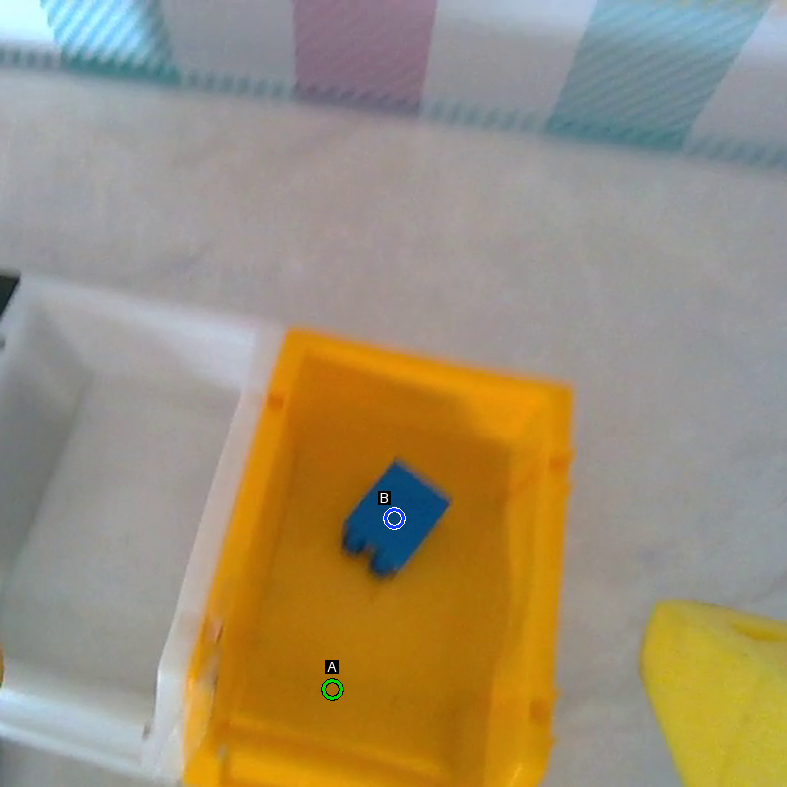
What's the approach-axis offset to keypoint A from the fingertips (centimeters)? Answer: 12.9 centimetres
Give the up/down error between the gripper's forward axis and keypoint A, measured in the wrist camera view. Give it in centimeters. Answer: down 16.9 centimetres
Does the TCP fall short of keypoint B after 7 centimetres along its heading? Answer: yes
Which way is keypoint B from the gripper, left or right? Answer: right
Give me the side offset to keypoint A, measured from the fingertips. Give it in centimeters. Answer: right 0.9 centimetres
